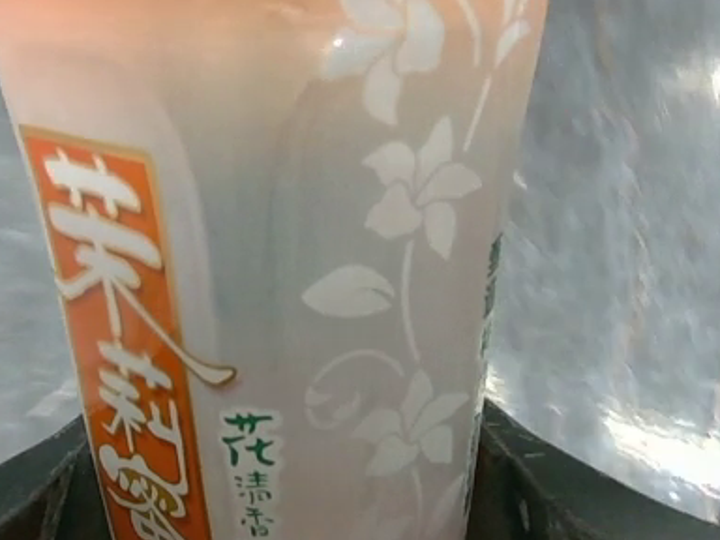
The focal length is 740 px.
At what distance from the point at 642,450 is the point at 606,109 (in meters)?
0.146

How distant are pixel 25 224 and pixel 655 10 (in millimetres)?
324

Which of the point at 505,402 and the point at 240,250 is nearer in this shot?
the point at 240,250

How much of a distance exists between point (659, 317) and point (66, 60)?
30.1cm

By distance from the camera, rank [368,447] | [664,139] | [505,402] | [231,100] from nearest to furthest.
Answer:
[231,100] → [368,447] → [664,139] → [505,402]

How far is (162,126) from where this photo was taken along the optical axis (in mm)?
59

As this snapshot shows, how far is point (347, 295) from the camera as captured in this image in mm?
68

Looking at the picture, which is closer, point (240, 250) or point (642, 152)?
point (240, 250)

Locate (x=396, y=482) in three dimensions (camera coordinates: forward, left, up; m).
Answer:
(0.082, -0.004, -0.024)

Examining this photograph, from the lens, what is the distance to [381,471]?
3.16 inches

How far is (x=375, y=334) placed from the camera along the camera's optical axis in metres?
0.071

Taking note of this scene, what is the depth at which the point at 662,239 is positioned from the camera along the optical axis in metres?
0.315

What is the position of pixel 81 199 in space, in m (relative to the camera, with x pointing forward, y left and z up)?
(0.067, 0.026, 0.007)

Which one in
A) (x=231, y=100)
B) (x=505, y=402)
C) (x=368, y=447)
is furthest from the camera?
(x=505, y=402)

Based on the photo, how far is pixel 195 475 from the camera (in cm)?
7.8

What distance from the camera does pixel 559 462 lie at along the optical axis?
0.326 ft

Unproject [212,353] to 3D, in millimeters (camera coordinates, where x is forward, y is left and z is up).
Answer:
(70, 14, -8)

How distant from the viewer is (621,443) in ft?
1.064

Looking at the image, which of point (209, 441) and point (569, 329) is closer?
point (209, 441)

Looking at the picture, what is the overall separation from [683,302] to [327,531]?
27.2 centimetres

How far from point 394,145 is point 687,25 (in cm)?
29.0

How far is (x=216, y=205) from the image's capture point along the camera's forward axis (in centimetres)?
6.2
